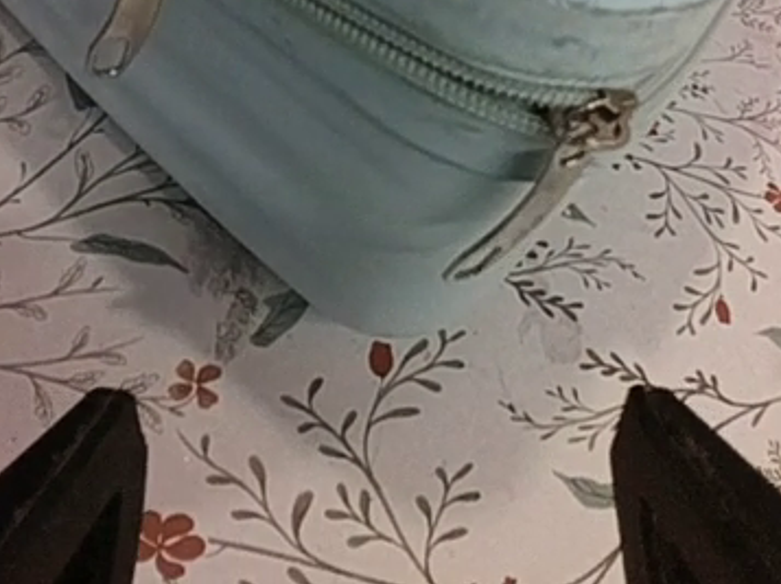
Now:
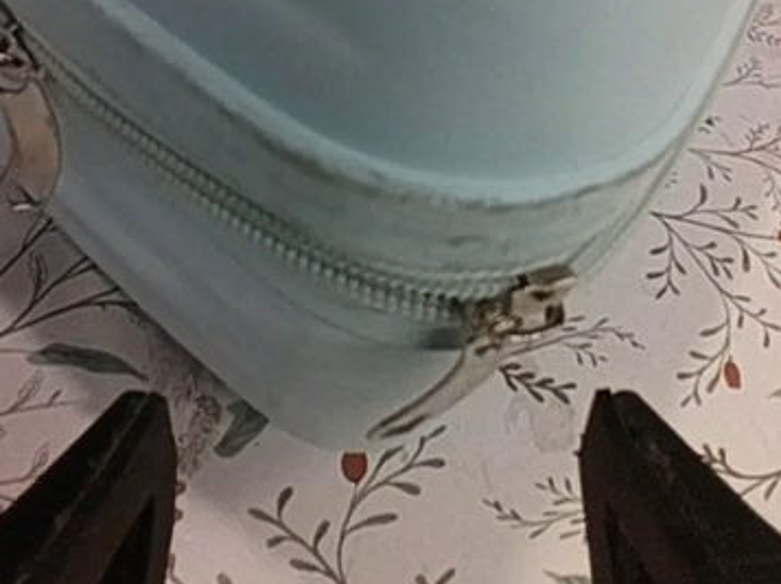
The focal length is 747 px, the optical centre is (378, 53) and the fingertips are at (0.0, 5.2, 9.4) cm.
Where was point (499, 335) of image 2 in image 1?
[581, 139]
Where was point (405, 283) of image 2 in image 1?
[509, 88]
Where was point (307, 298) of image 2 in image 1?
[406, 122]
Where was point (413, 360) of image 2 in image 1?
[488, 195]
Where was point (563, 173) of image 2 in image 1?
out of view
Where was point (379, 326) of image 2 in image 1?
[470, 148]
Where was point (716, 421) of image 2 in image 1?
[709, 350]
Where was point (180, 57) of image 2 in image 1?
out of view
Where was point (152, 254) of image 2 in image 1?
[222, 124]
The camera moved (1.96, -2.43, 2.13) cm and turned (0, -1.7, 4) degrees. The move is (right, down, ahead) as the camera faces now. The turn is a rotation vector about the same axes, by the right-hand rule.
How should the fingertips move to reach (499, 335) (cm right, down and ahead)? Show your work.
Match in image 1: (581, 139)
Lens distortion: large, but it mostly cancels out here
Without the rotation = (581, 139) rotated by (0, 1.7, -4) degrees = (611, 124)
Shift in y = 124 - 335 = -211 px
Pixels from centre = 124 - 53 = 71 px
Depth = (focal length * move down - pixels from centre * move ahead) / shift = (747 * (-2.43) - 71 * 2.13) / (-211) = (-1815.21 - 151.23) / (-211) = -1966.44 / (-211) = 9.3 cm
Right of the camera ≈ 1.6 cm
Down from the camera ≈ 3.7 cm
Offset = (right, down, depth) - fingertips = (1.6, 3.7, 9.3) - (0.0, 5.2, 9.4) = (1.6, -1.5, -0.1) cm
Would the fingertips close on that exact spot? maybe
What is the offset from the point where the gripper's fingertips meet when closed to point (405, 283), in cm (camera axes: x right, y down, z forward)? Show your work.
Match in image 1: (509, 88)
Lens distortion: small
Without the rotation = (509, 88) rotated by (0, 1.7, -4) degrees = (534, 78)
Shift in y = 78 - 283 = -205 px
Pixels from centre = 78 - 53 = 25 px
Depth = (focal length * move down - pixels from centre * move ahead) / shift = (747 * (-2.43) - 25 * 2.13) / (-205) = (-1815.21 - 53.25) / (-205) = -1868.46 / (-205) = 9.1 cm
Right of the camera = (x - centre x) * depth / focal length = (405 - 378) * 9.1 / 747 = 0.3 cm
Down from the camera = (y - centre y) * depth / focal length = (283 - 53) * 9.1 / 747 = 2.8 cm
Offset = (right, down, depth) - fingertips = (0.3, 2.8, 9.1) - (0.0, 5.2, 9.4) = (0.3, -2.4, -0.3) cm
Would the fingertips close on that exact spot? no
